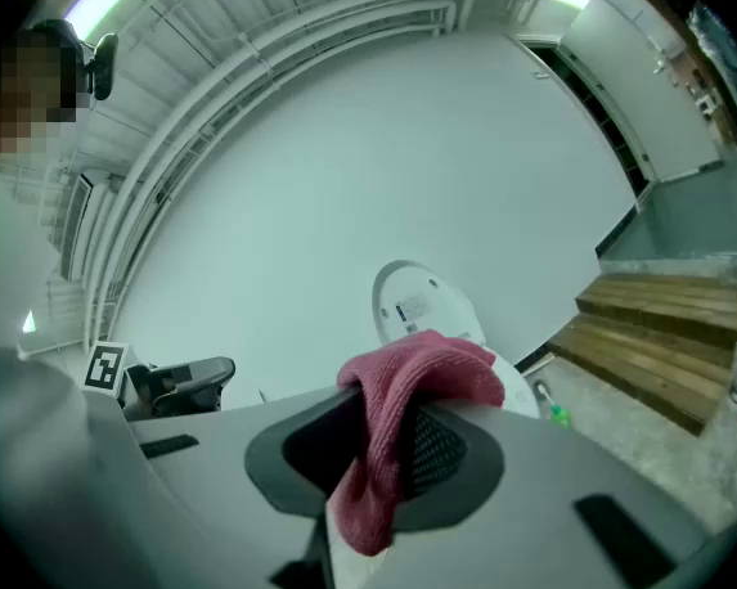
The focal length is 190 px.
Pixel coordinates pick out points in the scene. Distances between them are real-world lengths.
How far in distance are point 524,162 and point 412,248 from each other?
944 mm

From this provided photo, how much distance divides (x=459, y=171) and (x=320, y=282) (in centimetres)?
102.6

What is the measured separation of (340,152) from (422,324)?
109.3 centimetres

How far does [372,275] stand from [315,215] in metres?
0.488

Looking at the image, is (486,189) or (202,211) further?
(202,211)

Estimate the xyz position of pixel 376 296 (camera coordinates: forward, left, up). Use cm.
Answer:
(89.9, -3.6, -0.9)

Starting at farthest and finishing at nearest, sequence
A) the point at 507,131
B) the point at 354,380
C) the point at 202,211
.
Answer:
the point at 202,211 → the point at 507,131 → the point at 354,380

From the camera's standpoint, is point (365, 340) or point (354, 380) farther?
point (365, 340)

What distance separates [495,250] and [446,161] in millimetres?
583

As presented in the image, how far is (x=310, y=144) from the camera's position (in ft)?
3.395

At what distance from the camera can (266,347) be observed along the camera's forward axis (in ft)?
3.917

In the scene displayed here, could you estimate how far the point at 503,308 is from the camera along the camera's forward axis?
0.966 m

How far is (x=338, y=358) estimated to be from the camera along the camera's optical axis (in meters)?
1.127

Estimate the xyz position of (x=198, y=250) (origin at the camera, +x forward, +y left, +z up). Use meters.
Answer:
(1.223, 1.323, 0.338)

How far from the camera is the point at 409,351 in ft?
0.295

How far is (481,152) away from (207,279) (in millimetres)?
2046

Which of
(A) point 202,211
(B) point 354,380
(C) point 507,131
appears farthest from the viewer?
(A) point 202,211

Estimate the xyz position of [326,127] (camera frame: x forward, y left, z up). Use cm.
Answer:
(101.1, 28.4, 107.4)

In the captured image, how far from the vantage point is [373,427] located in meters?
0.079

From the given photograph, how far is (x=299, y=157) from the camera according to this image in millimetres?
1053

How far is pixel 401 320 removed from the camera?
2.841 feet

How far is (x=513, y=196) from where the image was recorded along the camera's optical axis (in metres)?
0.896
